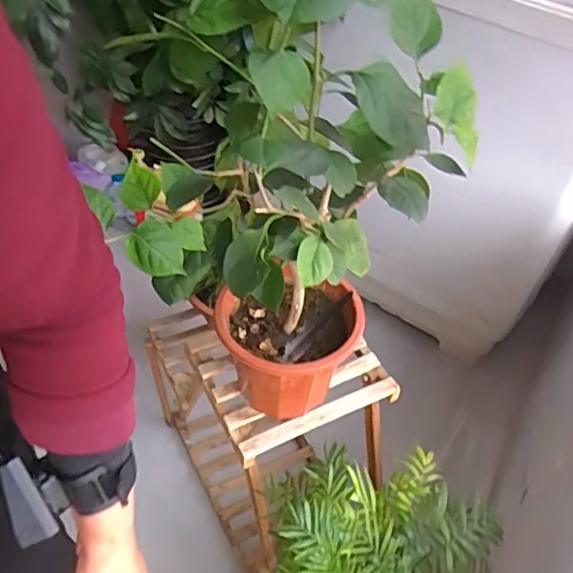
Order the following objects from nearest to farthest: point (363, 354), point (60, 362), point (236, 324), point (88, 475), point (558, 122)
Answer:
point (60, 362) < point (88, 475) < point (236, 324) < point (363, 354) < point (558, 122)

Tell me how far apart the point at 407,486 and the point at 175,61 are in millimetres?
838

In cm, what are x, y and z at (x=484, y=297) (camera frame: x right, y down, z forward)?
(44.9, 2.6, 127.6)

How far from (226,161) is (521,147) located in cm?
67.9

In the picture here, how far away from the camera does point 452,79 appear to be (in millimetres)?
472

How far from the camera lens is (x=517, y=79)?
96.4cm

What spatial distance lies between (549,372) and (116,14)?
4.408 feet

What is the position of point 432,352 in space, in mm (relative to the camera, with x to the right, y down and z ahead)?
(411, 188, 1583)

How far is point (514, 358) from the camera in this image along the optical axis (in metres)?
1.58

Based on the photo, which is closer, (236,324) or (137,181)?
(137,181)

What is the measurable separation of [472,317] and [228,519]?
2.337 feet

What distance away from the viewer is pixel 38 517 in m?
0.43

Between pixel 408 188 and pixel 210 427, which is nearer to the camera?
pixel 408 188

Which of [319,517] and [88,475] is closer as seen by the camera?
[88,475]

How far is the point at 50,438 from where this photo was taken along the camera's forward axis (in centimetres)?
39.4

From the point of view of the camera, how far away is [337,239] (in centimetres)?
58.4

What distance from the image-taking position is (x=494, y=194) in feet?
3.71

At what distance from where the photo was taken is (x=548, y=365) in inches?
59.51

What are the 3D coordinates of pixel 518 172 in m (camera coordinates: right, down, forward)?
(0.438, -0.214, 1.069)

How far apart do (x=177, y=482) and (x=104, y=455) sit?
898 millimetres

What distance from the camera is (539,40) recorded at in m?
0.89

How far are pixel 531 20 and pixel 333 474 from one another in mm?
745

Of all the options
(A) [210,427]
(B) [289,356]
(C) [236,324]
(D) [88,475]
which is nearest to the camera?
(D) [88,475]
